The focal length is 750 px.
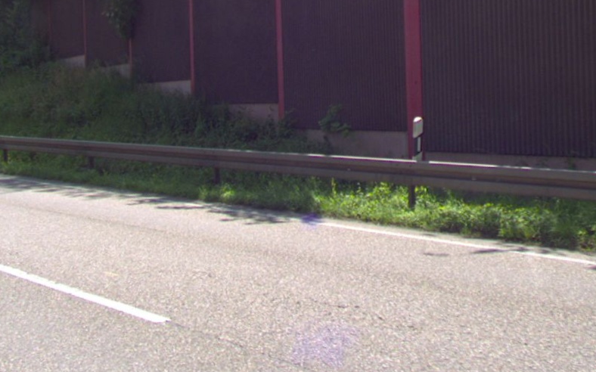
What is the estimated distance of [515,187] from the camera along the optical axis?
8.87 meters

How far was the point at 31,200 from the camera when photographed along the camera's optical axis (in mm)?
11486

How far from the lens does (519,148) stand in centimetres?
1089

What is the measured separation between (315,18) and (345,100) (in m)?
1.72

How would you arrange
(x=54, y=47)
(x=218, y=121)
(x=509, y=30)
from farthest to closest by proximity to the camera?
(x=54, y=47) → (x=218, y=121) → (x=509, y=30)

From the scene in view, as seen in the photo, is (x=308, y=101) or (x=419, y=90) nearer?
(x=419, y=90)

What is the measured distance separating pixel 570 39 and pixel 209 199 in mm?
5800

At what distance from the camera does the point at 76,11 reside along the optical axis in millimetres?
25342

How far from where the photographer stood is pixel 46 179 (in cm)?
1520

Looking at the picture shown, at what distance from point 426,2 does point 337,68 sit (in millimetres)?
2436

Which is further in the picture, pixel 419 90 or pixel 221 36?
pixel 221 36

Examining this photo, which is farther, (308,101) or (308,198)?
(308,101)

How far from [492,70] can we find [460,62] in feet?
1.77

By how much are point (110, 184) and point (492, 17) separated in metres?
7.30

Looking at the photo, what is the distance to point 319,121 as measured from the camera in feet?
46.7

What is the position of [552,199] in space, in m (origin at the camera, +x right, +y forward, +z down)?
(3.40, 10.23, 0.15)

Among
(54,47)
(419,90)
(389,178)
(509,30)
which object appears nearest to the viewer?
(389,178)

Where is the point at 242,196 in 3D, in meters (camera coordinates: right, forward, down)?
(-0.83, 11.47, 0.14)

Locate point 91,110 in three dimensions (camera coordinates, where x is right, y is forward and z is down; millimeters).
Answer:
(-5514, 19989, -1964)

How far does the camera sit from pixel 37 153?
19.0 m

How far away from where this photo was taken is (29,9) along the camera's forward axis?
1175 inches

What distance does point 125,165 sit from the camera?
52.9ft

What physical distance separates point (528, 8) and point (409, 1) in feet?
6.74
